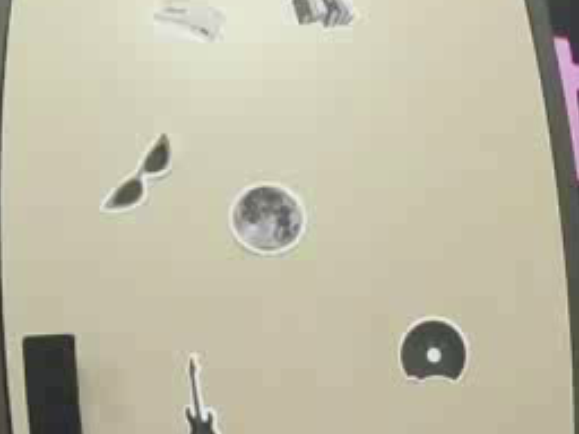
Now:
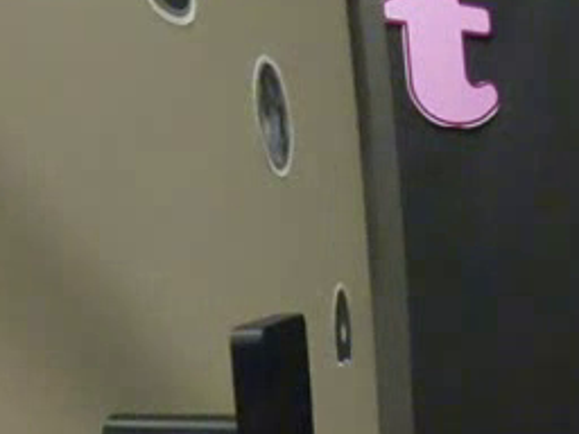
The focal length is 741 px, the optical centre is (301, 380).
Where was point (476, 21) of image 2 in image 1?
out of view
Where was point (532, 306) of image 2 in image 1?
out of view
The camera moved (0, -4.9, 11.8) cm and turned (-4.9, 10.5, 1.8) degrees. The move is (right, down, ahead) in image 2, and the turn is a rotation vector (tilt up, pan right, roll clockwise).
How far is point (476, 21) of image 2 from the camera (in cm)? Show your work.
Same point in image 1: out of view, so can't triangulate
Depth: about 95.3 cm
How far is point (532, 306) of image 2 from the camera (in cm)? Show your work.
Same point in image 1: out of view, so can't triangulate
Depth: about 101.6 cm
